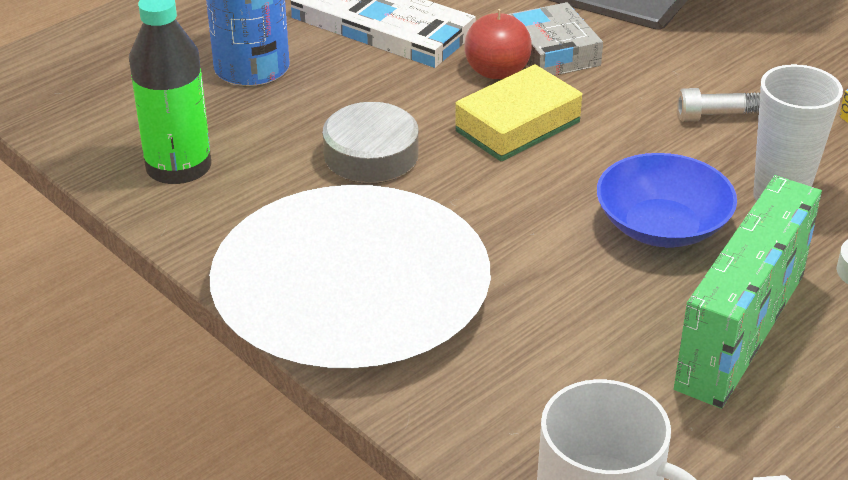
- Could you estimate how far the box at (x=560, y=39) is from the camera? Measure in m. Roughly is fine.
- It's roughly 1.4 meters from the lens.
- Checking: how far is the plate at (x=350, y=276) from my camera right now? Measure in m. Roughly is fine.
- I'd estimate 1.2 meters.
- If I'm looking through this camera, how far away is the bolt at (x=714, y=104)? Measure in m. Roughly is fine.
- It's roughly 1.3 meters from the lens.
